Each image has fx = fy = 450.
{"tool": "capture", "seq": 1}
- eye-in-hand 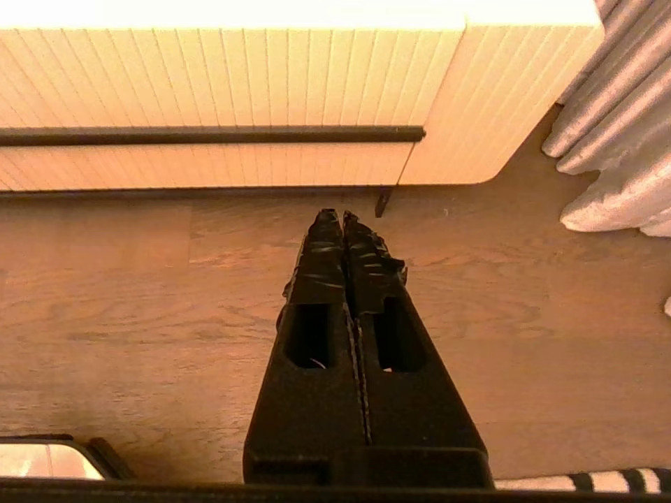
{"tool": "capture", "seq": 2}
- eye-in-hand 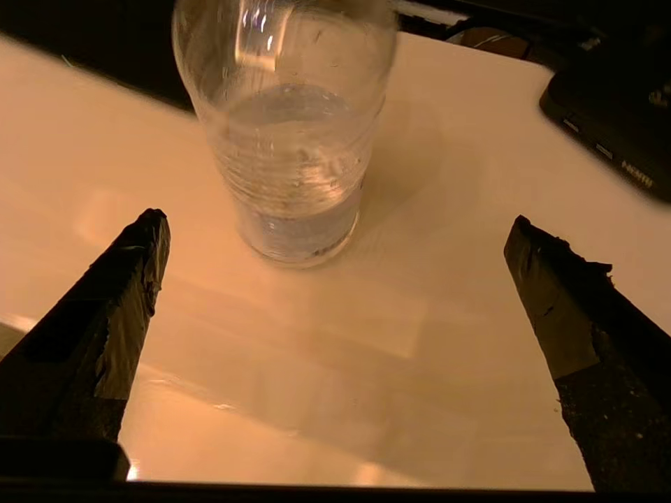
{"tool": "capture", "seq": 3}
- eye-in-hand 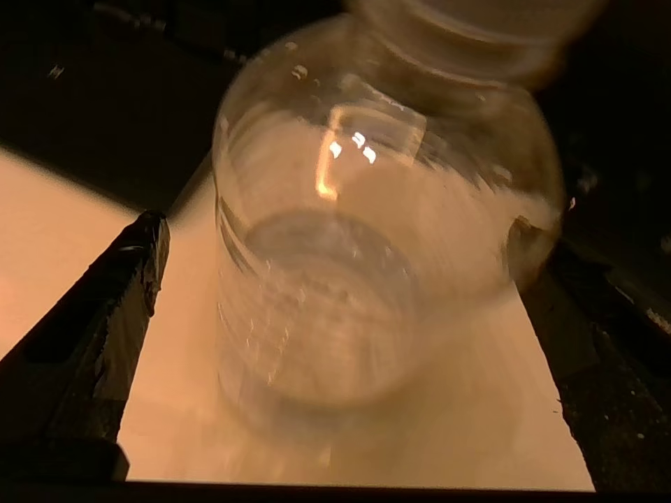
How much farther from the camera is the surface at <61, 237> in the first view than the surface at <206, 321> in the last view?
0.569 metres.
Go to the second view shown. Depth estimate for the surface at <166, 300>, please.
Around 0.233 metres.
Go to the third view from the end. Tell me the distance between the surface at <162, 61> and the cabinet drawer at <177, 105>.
Around 0.069 metres.
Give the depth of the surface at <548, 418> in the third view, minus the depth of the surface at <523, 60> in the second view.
-0.104 metres.
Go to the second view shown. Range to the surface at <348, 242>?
Around 0.252 metres.
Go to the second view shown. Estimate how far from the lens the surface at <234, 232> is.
Around 0.250 metres.
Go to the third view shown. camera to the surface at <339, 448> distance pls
Around 0.183 metres.
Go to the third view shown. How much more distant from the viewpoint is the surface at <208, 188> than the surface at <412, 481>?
Around 0.052 metres.
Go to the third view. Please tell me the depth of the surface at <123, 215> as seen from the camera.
Around 0.213 metres.
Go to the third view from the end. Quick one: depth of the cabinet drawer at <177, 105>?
Around 0.508 metres.
